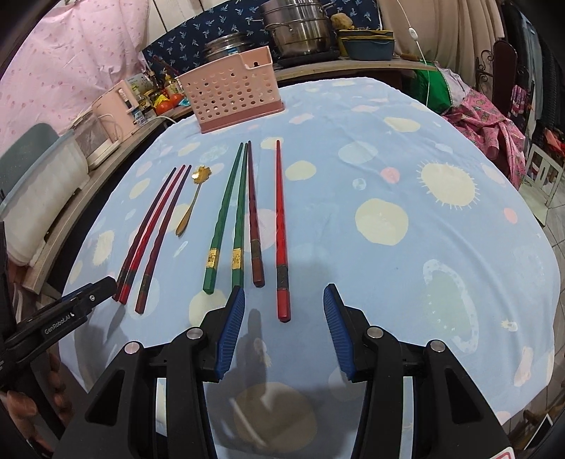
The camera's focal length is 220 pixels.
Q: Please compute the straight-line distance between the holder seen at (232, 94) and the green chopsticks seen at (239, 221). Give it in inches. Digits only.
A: 12.2
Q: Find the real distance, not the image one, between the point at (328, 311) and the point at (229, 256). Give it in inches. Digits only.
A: 4.0
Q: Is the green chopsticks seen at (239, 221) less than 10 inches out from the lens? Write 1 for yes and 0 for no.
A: 1
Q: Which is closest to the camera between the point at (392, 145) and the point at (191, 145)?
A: point at (392, 145)
